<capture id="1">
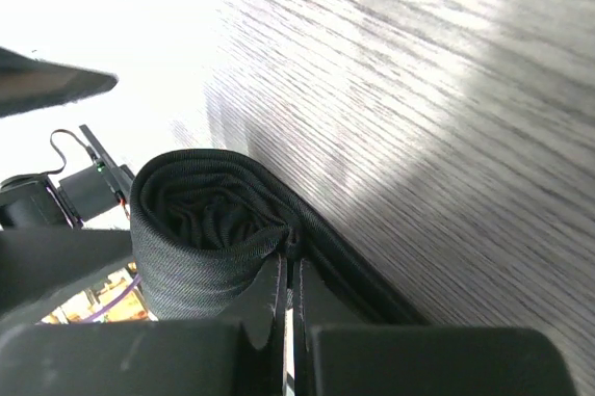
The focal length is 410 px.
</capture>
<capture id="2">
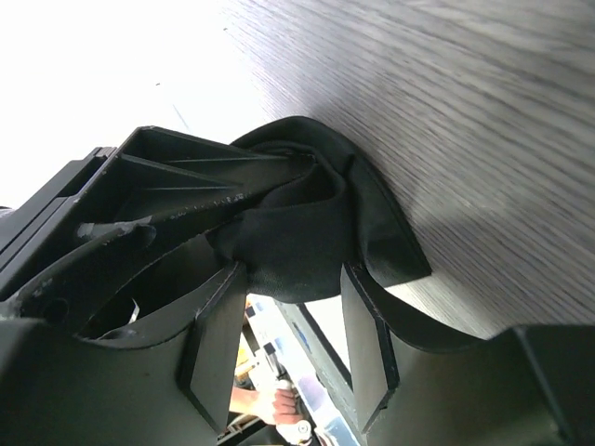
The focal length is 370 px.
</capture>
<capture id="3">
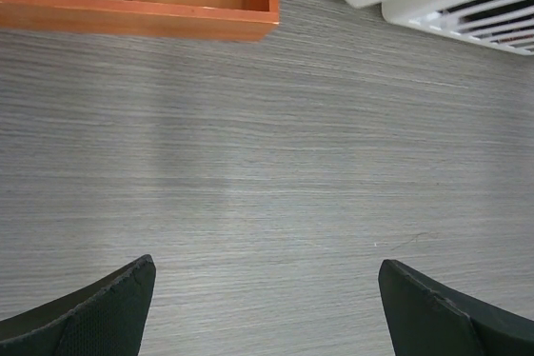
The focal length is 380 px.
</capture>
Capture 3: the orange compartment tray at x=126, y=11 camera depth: 21.2 cm
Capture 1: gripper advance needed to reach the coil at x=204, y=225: 0.6 cm
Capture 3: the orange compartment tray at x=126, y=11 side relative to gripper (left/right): Left
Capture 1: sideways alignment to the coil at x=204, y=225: 3.1 cm left
